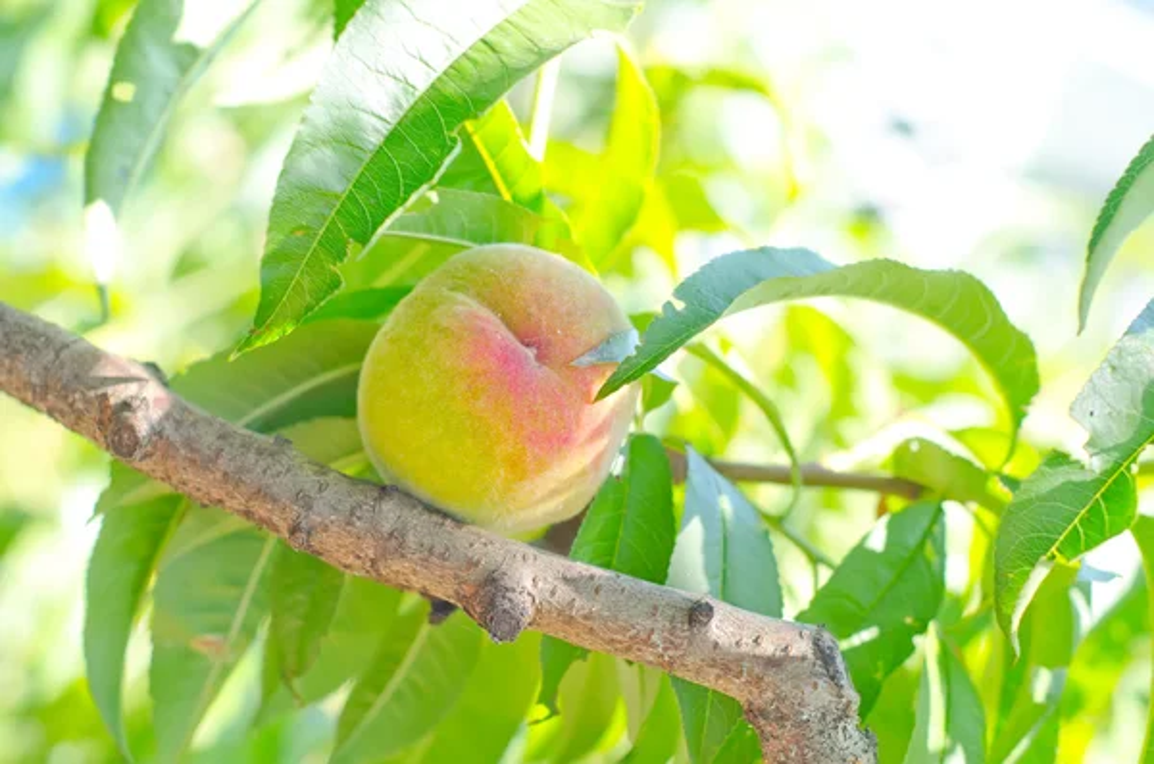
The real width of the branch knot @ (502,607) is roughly 15 mm.
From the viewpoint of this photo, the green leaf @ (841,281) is 434 mm away.
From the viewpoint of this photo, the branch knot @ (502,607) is 400 mm away.
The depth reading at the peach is 433 mm.
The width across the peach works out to 68 mm.
